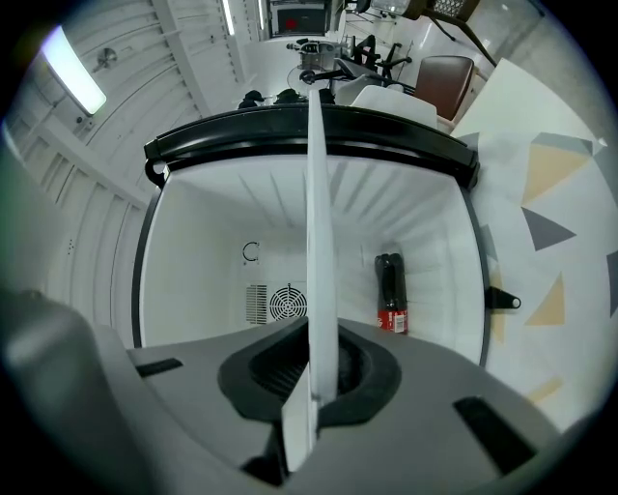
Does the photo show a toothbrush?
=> No.
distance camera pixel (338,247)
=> 12.8 inches from the camera.
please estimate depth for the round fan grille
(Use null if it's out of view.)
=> 11.5 inches, roughly.
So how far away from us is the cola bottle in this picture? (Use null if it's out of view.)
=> I'd say 10.5 inches.
